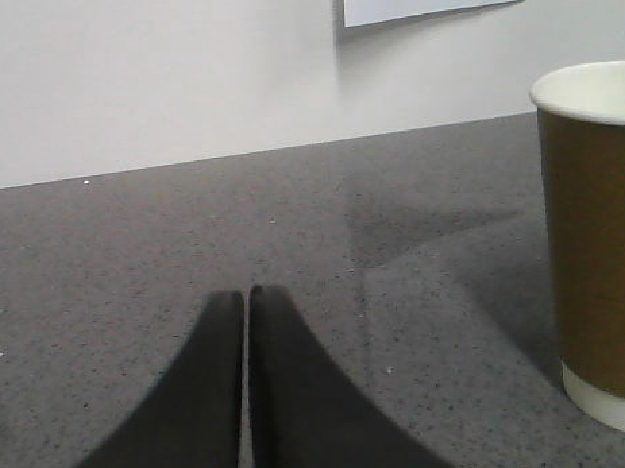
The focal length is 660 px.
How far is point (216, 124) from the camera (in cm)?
66.5
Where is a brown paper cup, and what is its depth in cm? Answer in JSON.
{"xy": [612, 118], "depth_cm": 22.4}
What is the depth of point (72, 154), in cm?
66.5
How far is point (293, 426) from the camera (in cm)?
7.4
